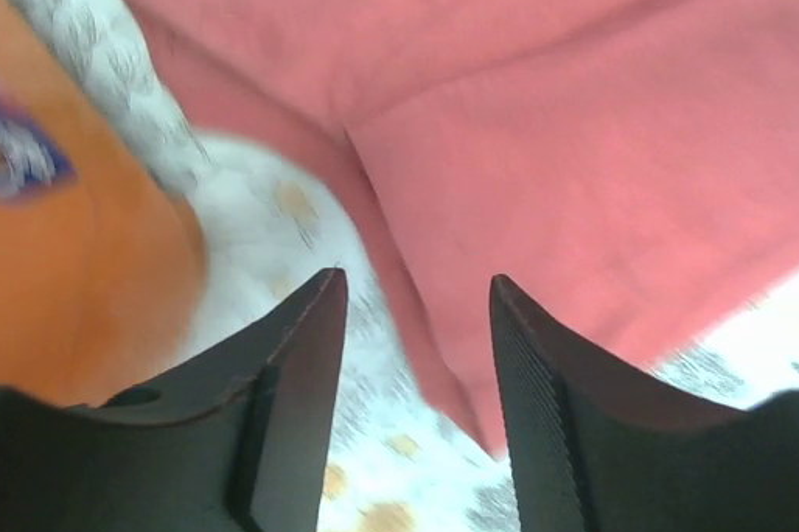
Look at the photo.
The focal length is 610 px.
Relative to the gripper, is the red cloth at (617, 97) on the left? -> No
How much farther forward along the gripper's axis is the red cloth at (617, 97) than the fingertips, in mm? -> Around 101 mm
